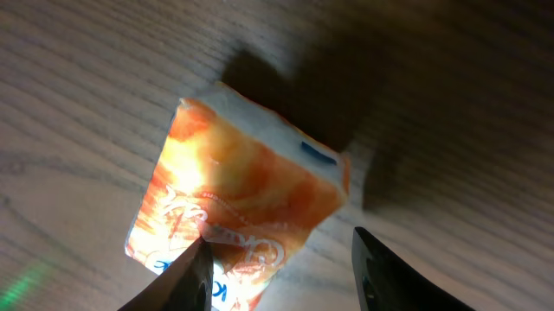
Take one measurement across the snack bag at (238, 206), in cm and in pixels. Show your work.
Real size ≈ 4.8 cm
Edges: (158, 159), (302, 244)
Apparent size = √((302 − 158)² + (244 − 159)²) = 167 px
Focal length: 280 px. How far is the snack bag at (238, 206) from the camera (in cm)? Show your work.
Depth = focal length × real size ÷ apparent size = 280 × 4.8 ÷ 167 = 8.0 cm
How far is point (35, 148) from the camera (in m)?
0.12
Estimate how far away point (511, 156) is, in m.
0.09
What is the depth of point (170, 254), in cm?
9.3
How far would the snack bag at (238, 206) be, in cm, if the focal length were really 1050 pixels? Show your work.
Depth = focal length × real size ÷ apparent size = 1050 × 4.8 ÷ 167 = 30.2 cm
